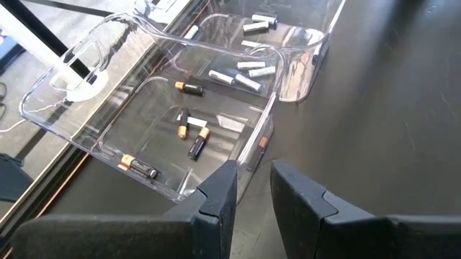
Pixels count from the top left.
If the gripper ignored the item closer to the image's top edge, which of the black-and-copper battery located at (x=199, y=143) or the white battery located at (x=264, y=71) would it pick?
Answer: the black-and-copper battery
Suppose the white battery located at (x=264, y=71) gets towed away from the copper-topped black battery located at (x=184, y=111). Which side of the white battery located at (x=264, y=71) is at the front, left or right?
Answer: right
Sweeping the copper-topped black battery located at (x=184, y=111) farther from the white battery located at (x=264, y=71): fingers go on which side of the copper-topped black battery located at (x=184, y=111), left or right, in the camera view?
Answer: right
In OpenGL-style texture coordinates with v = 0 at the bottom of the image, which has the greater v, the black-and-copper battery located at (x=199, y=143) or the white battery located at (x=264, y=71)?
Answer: the white battery
